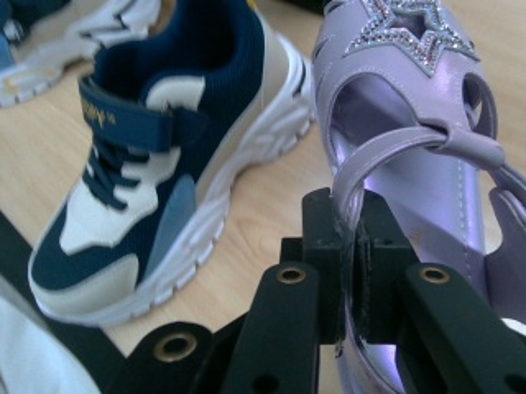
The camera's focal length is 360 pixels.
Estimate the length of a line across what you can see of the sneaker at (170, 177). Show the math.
True span ~ 9.8 cm
Endpoints: (83, 108), (224, 219)
Span in the image = sqrt((224 - 83)**2 + (219 - 108)**2) = 179 px
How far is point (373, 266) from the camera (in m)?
0.08
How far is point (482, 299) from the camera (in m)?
0.06
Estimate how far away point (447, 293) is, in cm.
6.5
